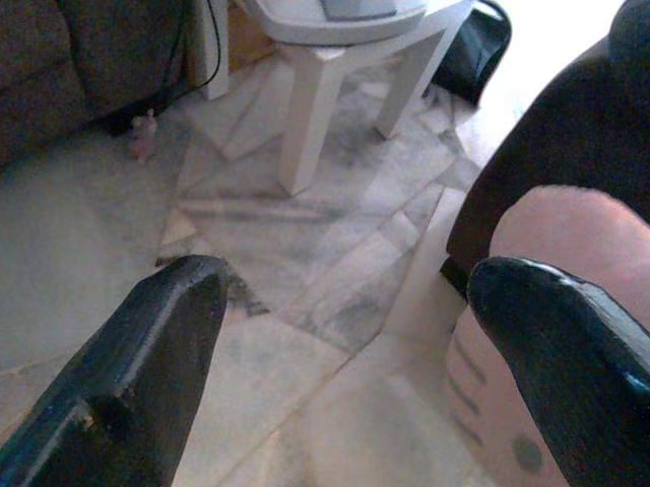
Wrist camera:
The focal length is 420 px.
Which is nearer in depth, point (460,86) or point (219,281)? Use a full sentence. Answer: For point (460,86) versus point (219,281), closer to the camera is point (219,281).
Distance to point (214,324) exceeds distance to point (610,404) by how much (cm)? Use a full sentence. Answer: Relative to the camera, point (214,324) is deeper than point (610,404) by 3.5 cm.
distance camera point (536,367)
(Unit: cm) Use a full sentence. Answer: Seen from the camera, point (536,367) lies at a depth of 7.9 cm.
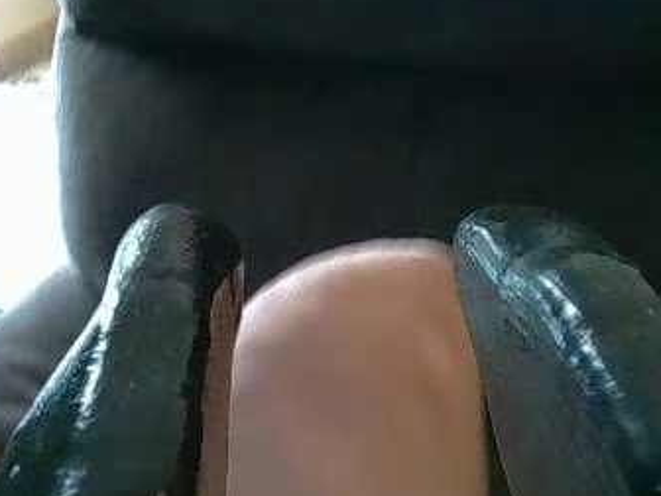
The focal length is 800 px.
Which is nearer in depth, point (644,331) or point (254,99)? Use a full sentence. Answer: For point (644,331) versus point (254,99), closer to the camera is point (644,331).
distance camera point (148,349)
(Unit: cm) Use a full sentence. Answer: Seen from the camera, point (148,349) lies at a depth of 6.4 cm.
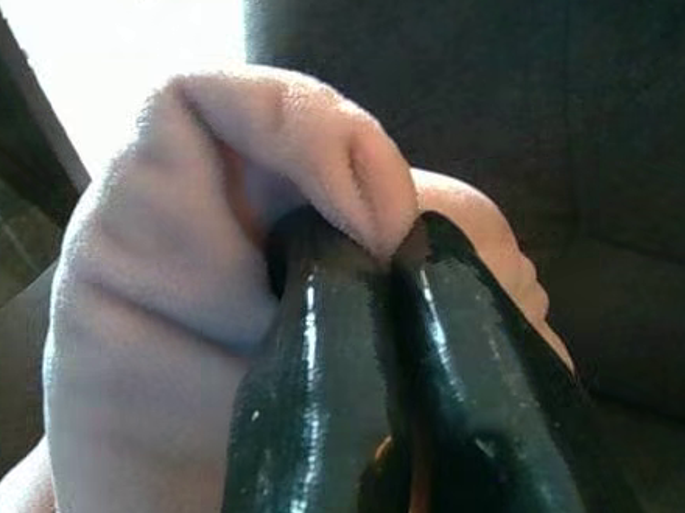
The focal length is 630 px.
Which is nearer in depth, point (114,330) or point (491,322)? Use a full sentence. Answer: For point (114,330) versus point (491,322), closer to the camera is point (491,322).
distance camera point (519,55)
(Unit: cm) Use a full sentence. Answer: Seen from the camera, point (519,55) lies at a depth of 36.3 cm.
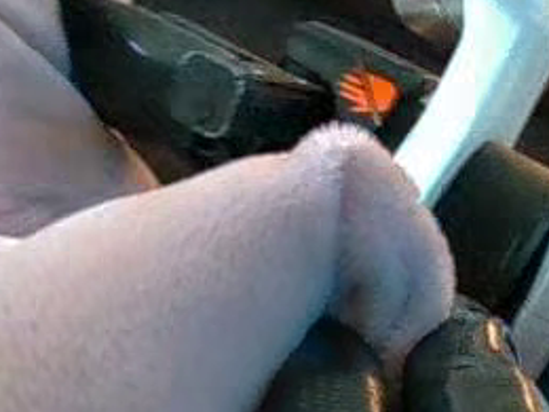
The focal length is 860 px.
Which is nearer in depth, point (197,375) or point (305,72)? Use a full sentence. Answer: For point (197,375) versus point (305,72), closer to the camera is point (197,375).
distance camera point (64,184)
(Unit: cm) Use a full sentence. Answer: Seen from the camera, point (64,184) lies at a depth of 18.3 cm.
